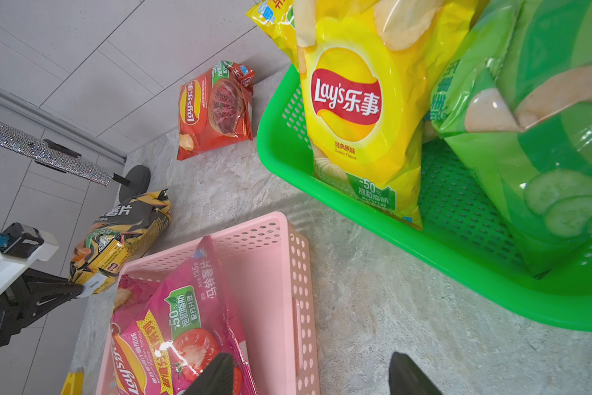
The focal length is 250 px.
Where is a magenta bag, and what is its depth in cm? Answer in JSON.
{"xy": [174, 328], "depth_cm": 28.9}
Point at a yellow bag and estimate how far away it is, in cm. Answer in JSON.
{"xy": [378, 43], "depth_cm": 17.0}
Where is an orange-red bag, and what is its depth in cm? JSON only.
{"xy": [215, 96], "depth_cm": 43.8}
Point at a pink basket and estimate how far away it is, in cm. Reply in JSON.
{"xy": [261, 249], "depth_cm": 36.9}
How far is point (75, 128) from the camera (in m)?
0.66
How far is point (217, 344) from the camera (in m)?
0.29
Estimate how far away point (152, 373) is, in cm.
29.4
